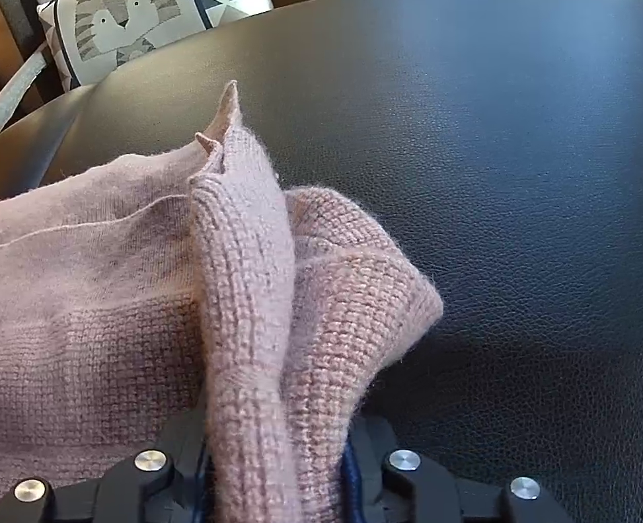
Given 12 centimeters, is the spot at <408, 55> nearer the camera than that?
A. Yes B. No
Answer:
B
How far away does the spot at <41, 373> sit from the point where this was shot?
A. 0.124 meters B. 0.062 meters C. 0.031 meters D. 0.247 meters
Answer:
A
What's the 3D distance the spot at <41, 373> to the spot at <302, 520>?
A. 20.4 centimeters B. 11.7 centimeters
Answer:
B
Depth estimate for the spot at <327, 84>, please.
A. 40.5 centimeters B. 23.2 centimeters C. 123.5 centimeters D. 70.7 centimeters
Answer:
B
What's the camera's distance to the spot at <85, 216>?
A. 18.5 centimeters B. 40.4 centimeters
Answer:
A
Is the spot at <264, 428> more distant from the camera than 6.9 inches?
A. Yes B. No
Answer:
B
